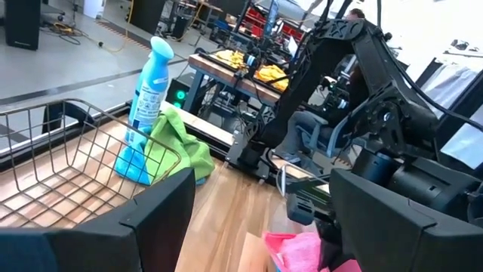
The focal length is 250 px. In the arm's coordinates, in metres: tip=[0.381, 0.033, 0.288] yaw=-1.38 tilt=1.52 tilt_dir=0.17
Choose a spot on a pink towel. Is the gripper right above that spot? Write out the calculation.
Pink towel: at (294, 248)
Going straight down, the gripper lands: below the image
Offset right in the image ≈ 0.187 m
Offset up in the image ≈ 0.225 m
Image right, in the arm's axes = (cos(yaw), sin(yaw)) = (cos(-1.38), sin(-1.38)) = (0.190, -0.982)
Image up, in the arm's axes = (-sin(yaw), cos(yaw)) = (0.982, 0.190)
Move = offset right × image right + offset up × image up = 0.187 × (0.190, -0.982) + 0.225 × (0.982, 0.190) = (0.256, -0.141) m
Goal = tip + move = (0.381, 0.033) + (0.256, -0.141) = (0.637, -0.108) m
Length of the move = √(0.256² + (-0.141)²) = 0.292 m
Lined up (within 0.02 m)? 0.292 ≥ 0.02, so no
